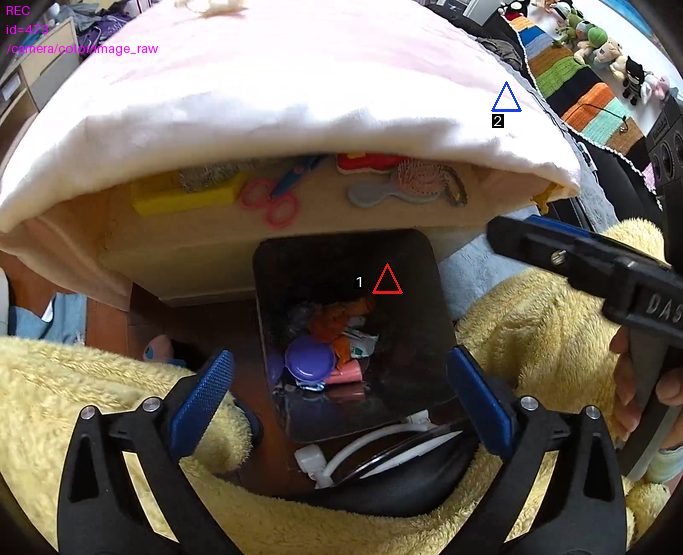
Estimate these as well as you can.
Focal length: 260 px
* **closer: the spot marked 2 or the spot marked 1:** The spot marked 2.
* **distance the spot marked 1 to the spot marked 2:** 289 mm.
